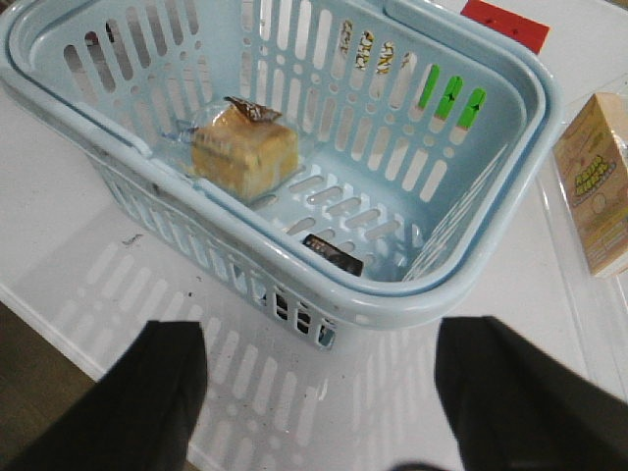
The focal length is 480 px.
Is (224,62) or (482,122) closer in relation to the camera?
(482,122)

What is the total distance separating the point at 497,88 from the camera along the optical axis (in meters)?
0.334

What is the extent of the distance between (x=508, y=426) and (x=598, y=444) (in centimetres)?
1.5

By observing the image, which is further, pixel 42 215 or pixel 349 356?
pixel 42 215

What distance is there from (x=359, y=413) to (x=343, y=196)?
197 millimetres

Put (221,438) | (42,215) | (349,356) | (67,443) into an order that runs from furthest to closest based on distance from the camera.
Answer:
1. (42,215)
2. (349,356)
3. (221,438)
4. (67,443)

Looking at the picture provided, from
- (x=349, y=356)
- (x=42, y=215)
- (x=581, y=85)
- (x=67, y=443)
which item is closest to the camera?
(x=67, y=443)

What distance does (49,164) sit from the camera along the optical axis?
0.462 meters

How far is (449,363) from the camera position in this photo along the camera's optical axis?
3.99 inches

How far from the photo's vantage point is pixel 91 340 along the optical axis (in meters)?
0.381

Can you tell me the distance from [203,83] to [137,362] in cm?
41.8

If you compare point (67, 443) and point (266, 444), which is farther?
point (266, 444)

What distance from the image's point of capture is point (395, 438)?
364 mm

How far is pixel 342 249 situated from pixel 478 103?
165mm

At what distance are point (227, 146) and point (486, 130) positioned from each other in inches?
8.05

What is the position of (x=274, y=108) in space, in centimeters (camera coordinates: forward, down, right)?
(48.3, -11.6, -3.7)

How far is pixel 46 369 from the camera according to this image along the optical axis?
110.1 cm

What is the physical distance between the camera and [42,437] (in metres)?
0.077

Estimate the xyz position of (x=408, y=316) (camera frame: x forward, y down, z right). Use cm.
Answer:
(22.0, 4.2, 4.4)

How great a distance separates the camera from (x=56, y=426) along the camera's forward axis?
79 millimetres

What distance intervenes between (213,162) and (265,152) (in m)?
0.046

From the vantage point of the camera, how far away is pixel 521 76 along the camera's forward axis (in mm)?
319

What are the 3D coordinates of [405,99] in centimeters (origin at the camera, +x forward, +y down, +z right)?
(38.3, -9.8, 7.5)
